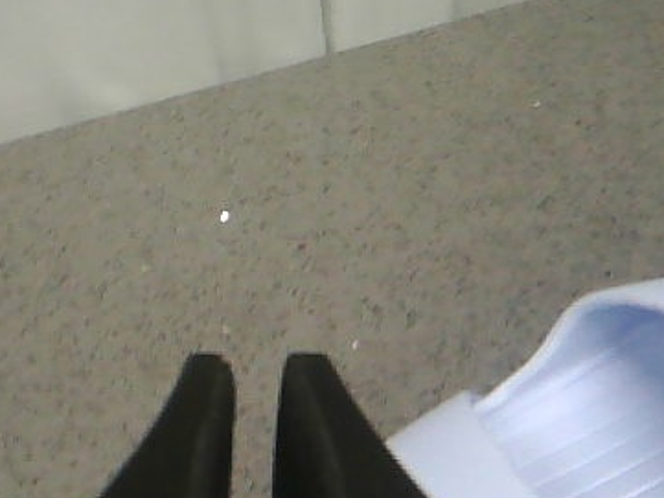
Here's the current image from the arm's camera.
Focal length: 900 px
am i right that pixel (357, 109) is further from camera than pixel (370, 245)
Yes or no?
yes
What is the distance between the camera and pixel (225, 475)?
0.086 meters
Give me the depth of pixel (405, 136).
0.503 meters
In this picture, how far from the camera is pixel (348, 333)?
0.398 meters
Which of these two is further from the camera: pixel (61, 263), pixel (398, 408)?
pixel (61, 263)
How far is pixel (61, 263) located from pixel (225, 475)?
0.365 meters
